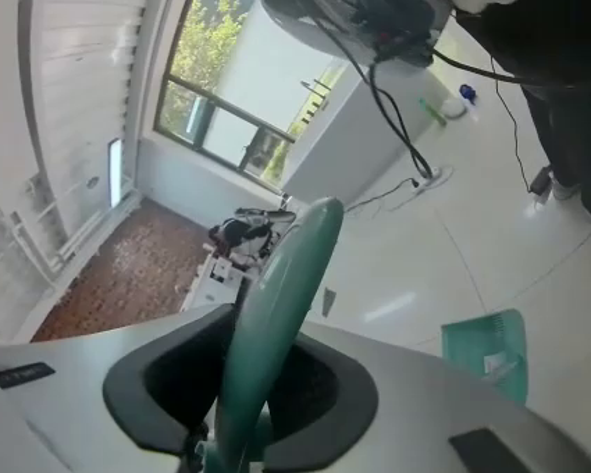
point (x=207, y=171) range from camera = 4.67 meters.
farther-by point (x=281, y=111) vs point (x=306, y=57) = 0.79 meters.
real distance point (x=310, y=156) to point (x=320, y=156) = 0.11 meters.
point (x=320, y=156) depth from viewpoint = 2.38 meters.
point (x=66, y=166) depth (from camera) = 2.25 meters.
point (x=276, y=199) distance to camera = 5.43 meters.
